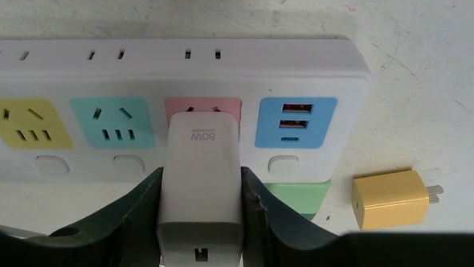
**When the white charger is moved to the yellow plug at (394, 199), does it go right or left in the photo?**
right

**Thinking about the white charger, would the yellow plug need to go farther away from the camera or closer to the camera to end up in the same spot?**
closer

